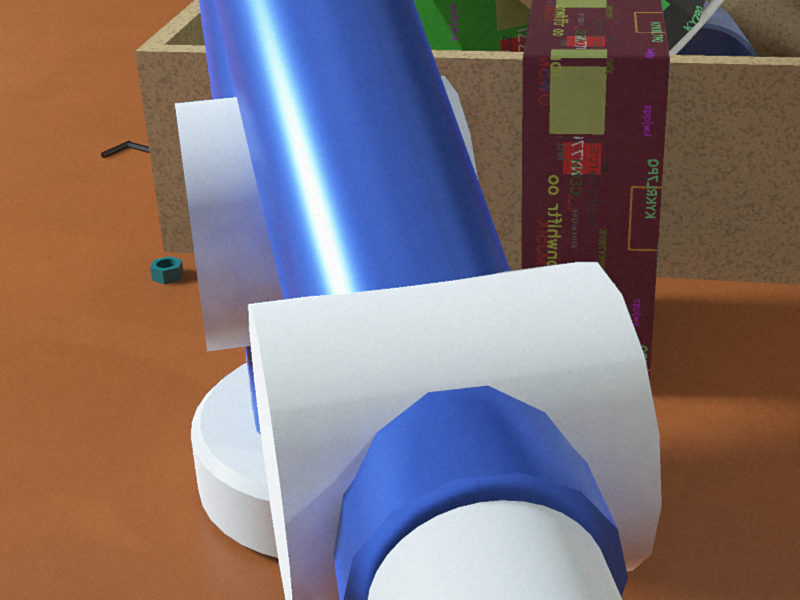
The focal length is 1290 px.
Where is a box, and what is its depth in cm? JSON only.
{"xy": [596, 143], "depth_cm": 53.7}
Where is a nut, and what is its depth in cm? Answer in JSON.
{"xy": [166, 270], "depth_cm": 70.6}
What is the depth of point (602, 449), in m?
0.338
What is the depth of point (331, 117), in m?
0.404
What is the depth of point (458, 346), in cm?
34.3
